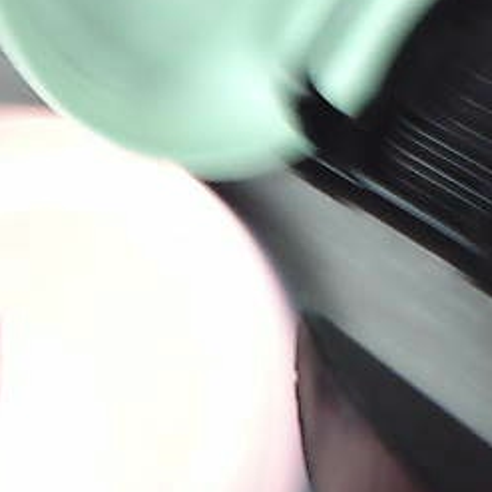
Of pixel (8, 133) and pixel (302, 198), pixel (302, 198) is lower.
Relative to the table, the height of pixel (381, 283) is 0.0 cm.
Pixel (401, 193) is 1.7 cm above the table.
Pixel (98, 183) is 1.7 cm above the table.
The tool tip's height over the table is 21.9 cm.
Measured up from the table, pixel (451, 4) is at 2.6 cm.
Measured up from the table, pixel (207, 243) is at 2.0 cm.
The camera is 34.3 cm above the table.
